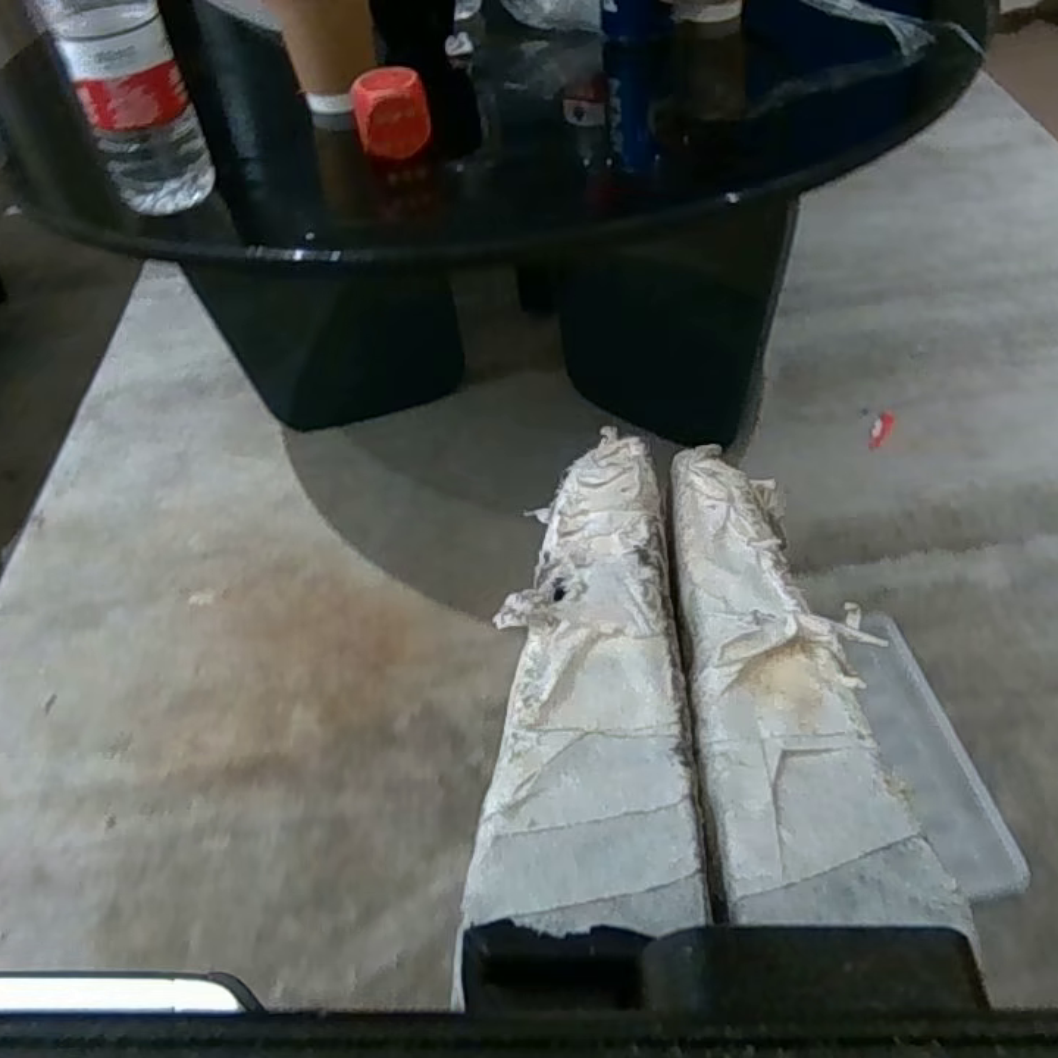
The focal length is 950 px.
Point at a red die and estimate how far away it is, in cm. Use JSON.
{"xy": [390, 112], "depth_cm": 67.9}
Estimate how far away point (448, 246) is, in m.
0.60
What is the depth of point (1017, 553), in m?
0.96
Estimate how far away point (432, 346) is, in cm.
115.0
